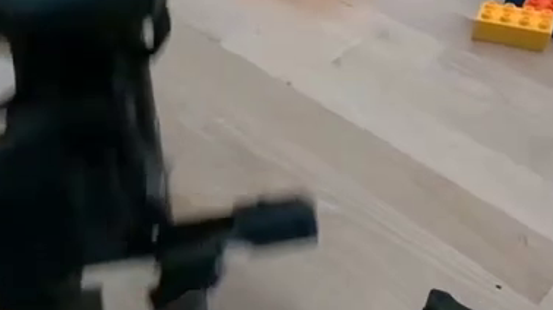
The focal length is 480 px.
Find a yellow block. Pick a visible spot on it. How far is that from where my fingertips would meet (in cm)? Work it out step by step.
Where the fingertips would meet: at (318, 307), depth: about 10.9 cm
Yellow block: at (509, 25), depth: about 41.2 cm
Ahead = object depth - fingertip depth = 41.2 - 10.9 = 30.3 cm
Right of the fingertips: about 19.7 cm
Down from the fingertips: about -19.4 cm
Total distance = sqrt(ahead^2 + right^2 + down^2) = sqrt(30.3^2 + 19.7^2 + (-19.4)^2) = 41.0 cm
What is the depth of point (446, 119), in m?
0.374
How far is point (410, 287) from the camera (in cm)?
29.1
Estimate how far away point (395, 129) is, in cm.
37.1
